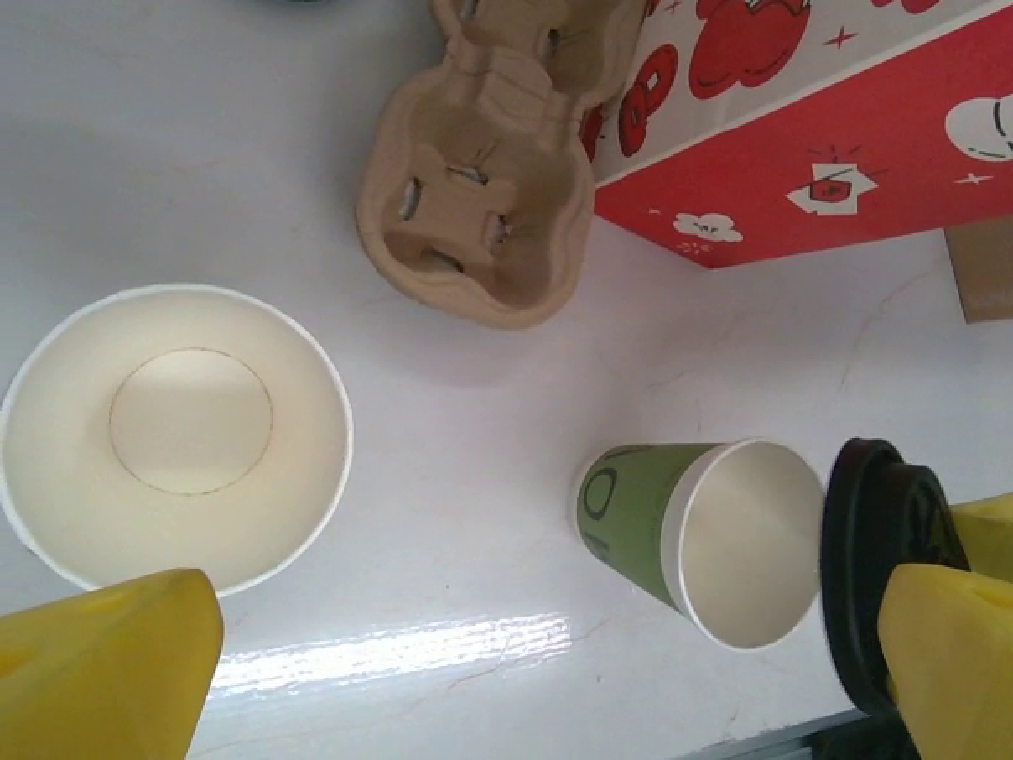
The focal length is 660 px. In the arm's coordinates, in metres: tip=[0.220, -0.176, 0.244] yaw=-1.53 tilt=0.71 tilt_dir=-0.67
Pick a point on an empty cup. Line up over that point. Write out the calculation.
Empty cup: pixel (176, 433)
Where the gripper would land: (299, 467)
Error right in the picture ≈ -0.048 m
Error up in the picture ≈ 0.017 m
Picture right, in the arm's axes = (cos(yaw), sin(yaw)) = (cos(-1.53), sin(-1.53)) = (0.041, -0.999)
Picture up, in the arm's axes = (-sin(yaw), cos(yaw)) = (0.999, 0.041)
Move = error right × picture right + error up × picture up = -0.048 × (0.041, -0.999) + 0.017 × (0.999, 0.041) = (0.015, 0.049) m
Target = tip + move = (0.220, -0.176) + (0.015, 0.049) = (0.235, -0.127) m
Distance to move = √(0.015² + 0.049²) = 0.051 m
Lined up before moving (within 0.02 m)? 0.051 ≥ 0.02, so no
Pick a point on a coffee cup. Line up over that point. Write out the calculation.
Coffee cup: pixel (705, 534)
Where the gripper would land: (299, 467)
Error right in the picture ≈ 0.183 m
Error up in the picture ≈ -0.038 m
Picture right, in the arm's axes = (cos(yaw), sin(yaw)) = (cos(-1.53), sin(-1.53)) = (0.041, -0.999)
Picture up, in the arm's axes = (-sin(yaw), cos(yaw)) = (0.999, 0.041)
Move = error right × picture right + error up × picture up = 0.183 × (0.041, -0.999) + (-0.038) × (0.999, 0.041) = (-0.030, -0.184) m
Target = tip + move = (0.220, -0.176) + (-0.030, -0.184) = (0.190, -0.360) m
Distance to move = √((-0.030)² + (-0.184)²) = 0.186 m
Lined up before moving (within 0.02 m)? 0.186 ≥ 0.02, so no
